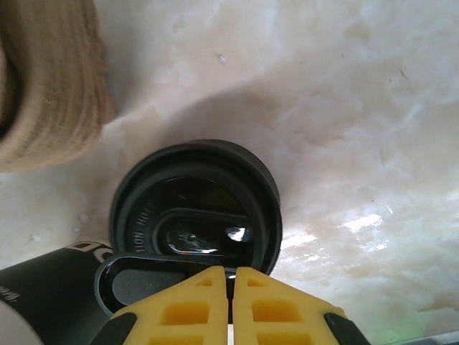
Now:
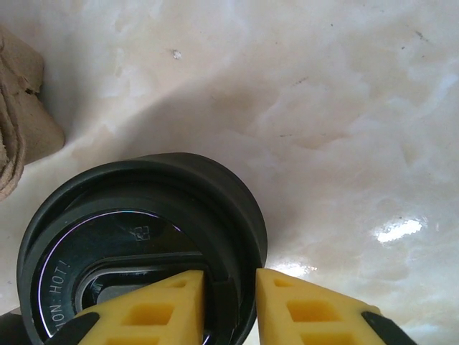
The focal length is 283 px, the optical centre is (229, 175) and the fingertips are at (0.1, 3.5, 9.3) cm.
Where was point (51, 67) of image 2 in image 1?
[111, 52]
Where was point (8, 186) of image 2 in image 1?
[89, 145]
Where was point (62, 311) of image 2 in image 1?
[142, 237]
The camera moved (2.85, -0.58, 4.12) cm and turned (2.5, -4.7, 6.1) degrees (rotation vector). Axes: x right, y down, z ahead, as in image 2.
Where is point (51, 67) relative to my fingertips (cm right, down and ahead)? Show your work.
In image 1: (111, 52)
Lens distortion: small
With the camera's turn undone = (111, 52) rotated by (-2.5, 4.7, -6.1) degrees = (128, 81)
Shift in x = 128 - 51 = 77 px
Pixels from centre = 128 - 229 = -101 px
Depth = (focal length * move right - pixels from centre * move ahead) / shift = (283 * 2.85 - (-101) * 4.12) / 77 = (806.55 - (-416.12)) / 77 = 1222.67 / 77 = 15.9 cm
Right of the camera: about -10.2 cm
Down from the camera: about -6.1 cm
From the fingertips = (right, down, depth) - fingertips = (-10.2, -6.1, 15.9) - (0.1, 3.5, 9.3) = (-10.3, -9.6, 6.6) cm
If I closed now, would that point be between the fingertips? no
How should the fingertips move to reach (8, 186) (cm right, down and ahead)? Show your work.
In image 1: (89, 145)
Lens distortion: small
With the camera's turn undone = (89, 145) rotated by (-2.5, 4.7, -6.1) degrees = (115, 172)
Shift in x = 115 - 8 = 107 px
Pixels from centre = 115 - 229 = -114 px
Depth = (focal length * move right - pixels from centre * move ahead) / shift = (283 * 2.85 - (-114) * 4.12) / 107 = (806.55 - (-469.68)) / 107 = 1276.23 / 107 = 11.9 cm
Right of the camera = (x - centre x) * depth / focal length = (8 - 229) * 11.9 / 283 = -9.3 cm
Down from the camera = (y - centre y) * depth / focal length = (186 - 175) * 11.9 / 283 = 0.5 cm
From the fingertips = (right, down, depth) - fingertips = (-9.3, 0.5, 11.9) - (0.1, 3.5, 9.3) = (-9.4, -3.0, 2.6) cm
If I closed now, would that point be between the fingertips? no
